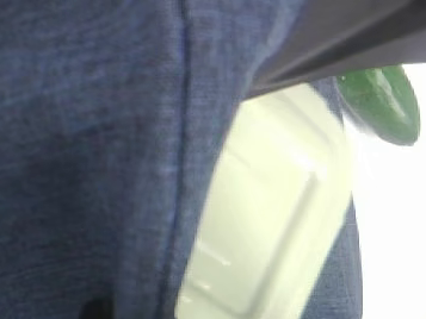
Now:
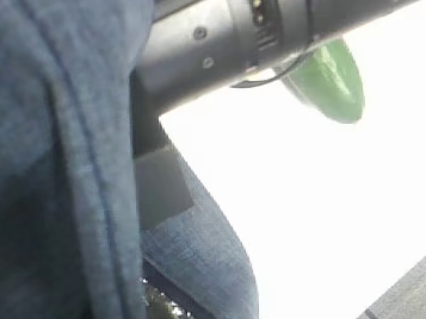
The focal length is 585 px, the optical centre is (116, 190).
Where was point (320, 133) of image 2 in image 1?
[375, 155]
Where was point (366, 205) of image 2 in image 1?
[424, 227]
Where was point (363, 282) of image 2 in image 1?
[420, 305]
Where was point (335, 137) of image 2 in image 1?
[391, 158]
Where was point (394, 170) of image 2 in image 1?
out of view
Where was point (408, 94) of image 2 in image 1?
out of view
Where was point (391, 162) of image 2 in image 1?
out of view
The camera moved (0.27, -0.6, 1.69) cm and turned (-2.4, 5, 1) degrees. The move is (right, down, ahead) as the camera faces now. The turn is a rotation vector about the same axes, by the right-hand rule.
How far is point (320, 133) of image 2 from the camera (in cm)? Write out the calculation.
Match in image 1: (375, 155)
Lens distortion: small
With the camera's turn undone = (375, 155) rotated by (2.4, -5, -1) degrees = (316, 128)
Disparity in y = 128 - 133 = -5 px, too small to triangulate
Estimated depth ≈ 37.7 cm
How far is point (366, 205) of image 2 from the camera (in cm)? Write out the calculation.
Match in image 1: (424, 227)
Lens distortion: too large to triangulate
Estimated depth ≈ 39.4 cm
